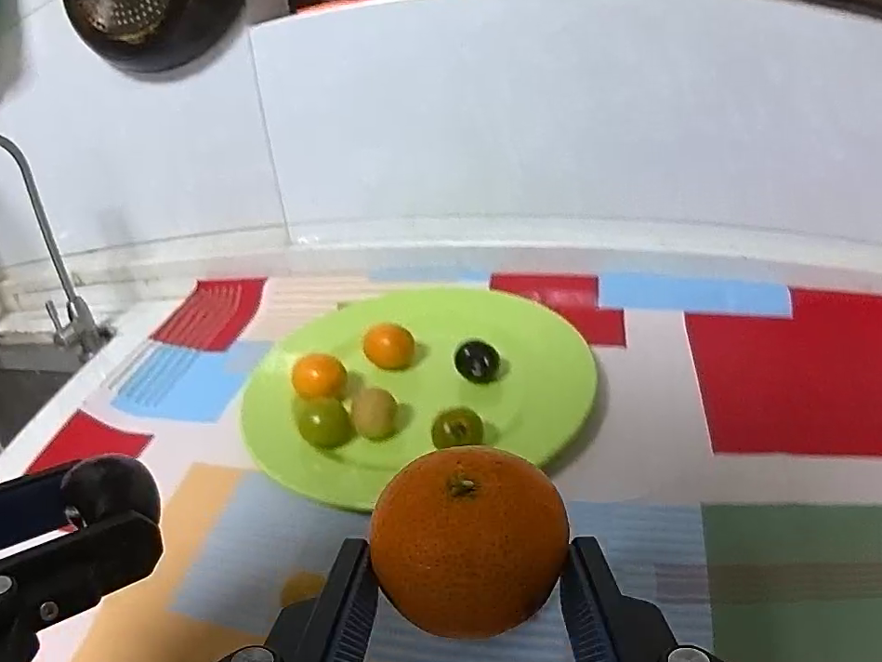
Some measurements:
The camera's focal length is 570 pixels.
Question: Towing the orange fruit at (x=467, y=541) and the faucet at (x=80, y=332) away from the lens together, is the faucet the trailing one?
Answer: No.

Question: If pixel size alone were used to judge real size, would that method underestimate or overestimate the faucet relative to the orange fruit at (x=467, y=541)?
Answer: Underestimate.

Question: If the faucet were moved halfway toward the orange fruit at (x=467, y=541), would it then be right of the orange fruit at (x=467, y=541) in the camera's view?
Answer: No.

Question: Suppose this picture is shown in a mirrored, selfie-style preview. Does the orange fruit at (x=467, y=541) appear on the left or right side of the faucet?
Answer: Left.

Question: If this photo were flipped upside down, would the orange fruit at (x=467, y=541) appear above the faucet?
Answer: Yes.

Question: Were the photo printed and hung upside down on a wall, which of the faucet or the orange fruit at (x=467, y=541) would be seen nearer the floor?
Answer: The faucet.

